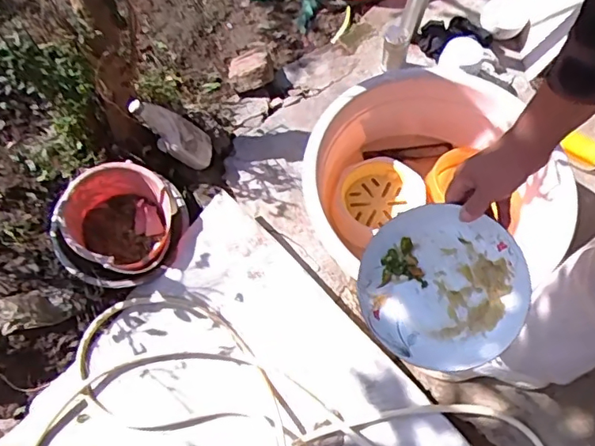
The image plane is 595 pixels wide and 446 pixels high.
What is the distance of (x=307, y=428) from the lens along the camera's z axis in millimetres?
1058

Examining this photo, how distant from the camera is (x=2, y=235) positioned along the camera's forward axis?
1.182 metres

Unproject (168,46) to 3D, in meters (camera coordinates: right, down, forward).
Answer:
(-0.376, -0.517, 1.563)

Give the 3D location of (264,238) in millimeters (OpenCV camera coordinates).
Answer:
(-70, 33, 1136)

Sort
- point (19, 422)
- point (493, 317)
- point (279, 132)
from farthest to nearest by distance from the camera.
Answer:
1. point (279, 132)
2. point (19, 422)
3. point (493, 317)

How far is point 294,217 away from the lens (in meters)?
1.204

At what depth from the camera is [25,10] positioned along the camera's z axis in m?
1.567

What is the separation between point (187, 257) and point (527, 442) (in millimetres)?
752

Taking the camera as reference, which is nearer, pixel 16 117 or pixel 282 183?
pixel 282 183

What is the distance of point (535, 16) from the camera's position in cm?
136.8

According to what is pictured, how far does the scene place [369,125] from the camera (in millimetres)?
1152

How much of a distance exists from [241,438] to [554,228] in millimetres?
755

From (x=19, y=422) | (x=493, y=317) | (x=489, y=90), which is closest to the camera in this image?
(x=493, y=317)

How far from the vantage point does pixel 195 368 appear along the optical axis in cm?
110.1

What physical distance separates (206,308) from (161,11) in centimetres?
102.5

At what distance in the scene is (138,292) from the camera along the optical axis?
3.659ft

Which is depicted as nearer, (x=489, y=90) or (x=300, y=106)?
(x=489, y=90)

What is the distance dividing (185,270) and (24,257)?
0.363 meters

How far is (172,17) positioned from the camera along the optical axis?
1.641m

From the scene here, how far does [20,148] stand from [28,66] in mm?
340

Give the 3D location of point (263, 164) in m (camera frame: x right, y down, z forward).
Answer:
(-0.081, -0.138, 1.255)

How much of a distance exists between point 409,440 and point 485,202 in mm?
568
